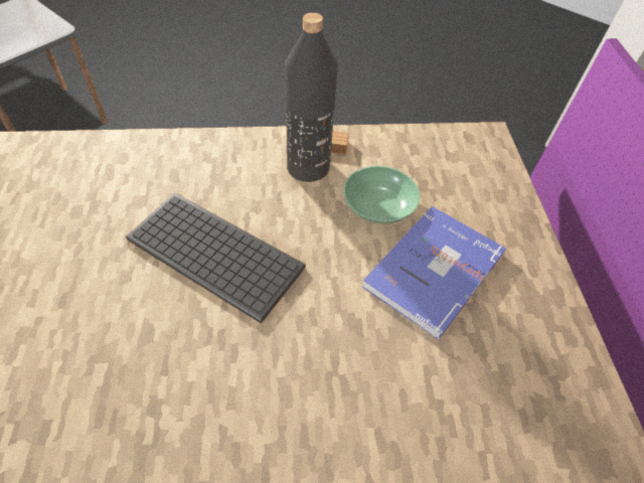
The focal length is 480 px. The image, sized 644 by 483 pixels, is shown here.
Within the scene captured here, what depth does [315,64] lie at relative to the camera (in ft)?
2.481

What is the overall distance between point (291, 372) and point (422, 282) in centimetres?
26.0

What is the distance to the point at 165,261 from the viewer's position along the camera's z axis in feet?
2.644

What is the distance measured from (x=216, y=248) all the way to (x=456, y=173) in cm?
50.1

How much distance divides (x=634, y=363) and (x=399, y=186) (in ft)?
1.721

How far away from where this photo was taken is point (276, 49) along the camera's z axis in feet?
8.606

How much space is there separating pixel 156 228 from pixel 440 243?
1.649ft

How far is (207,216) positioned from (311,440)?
0.426 metres

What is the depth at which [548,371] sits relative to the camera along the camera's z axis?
2.412 ft

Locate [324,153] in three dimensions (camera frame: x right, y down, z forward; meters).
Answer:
(0.004, -0.166, 0.906)

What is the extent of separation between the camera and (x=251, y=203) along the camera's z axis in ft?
2.985

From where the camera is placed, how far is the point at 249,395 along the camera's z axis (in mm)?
687

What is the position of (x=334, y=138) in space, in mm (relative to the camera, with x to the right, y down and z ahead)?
(26, -213, 993)

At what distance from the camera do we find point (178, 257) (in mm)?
807

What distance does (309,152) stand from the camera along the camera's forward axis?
88.8 centimetres

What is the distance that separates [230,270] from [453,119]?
181.2 centimetres

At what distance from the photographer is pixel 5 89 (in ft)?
7.661

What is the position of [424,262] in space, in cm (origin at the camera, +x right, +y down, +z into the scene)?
(17.2, 3.5, 82.1)
